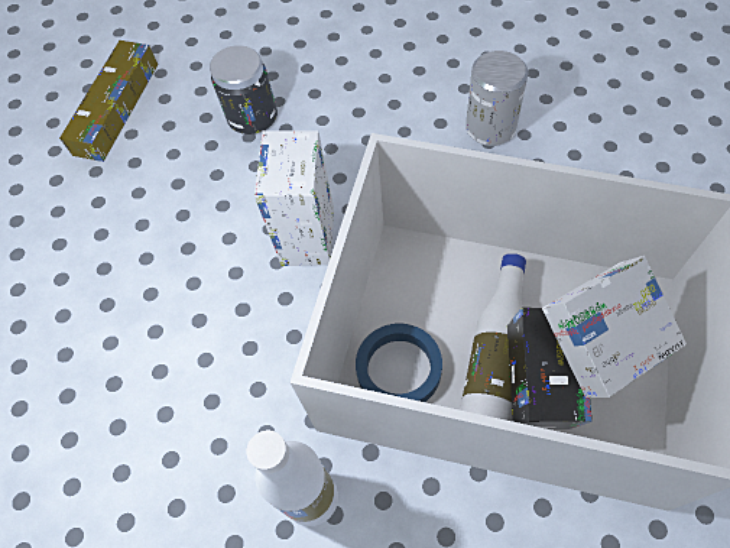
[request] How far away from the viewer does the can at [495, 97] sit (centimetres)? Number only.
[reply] 81.2
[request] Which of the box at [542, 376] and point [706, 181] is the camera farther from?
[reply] point [706, 181]
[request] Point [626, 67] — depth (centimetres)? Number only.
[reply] 95.4
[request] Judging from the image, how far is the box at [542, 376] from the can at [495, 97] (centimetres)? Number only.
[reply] 39.5
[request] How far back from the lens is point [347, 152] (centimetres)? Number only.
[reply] 90.8
